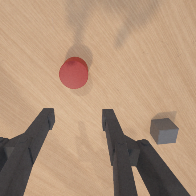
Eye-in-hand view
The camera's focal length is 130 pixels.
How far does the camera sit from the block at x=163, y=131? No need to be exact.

Approximately 24 cm

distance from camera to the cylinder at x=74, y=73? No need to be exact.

Approximately 18 cm

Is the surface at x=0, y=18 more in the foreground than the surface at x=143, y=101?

Yes

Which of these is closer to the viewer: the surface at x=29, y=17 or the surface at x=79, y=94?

The surface at x=29, y=17

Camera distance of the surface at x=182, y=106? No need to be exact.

Approximately 26 cm

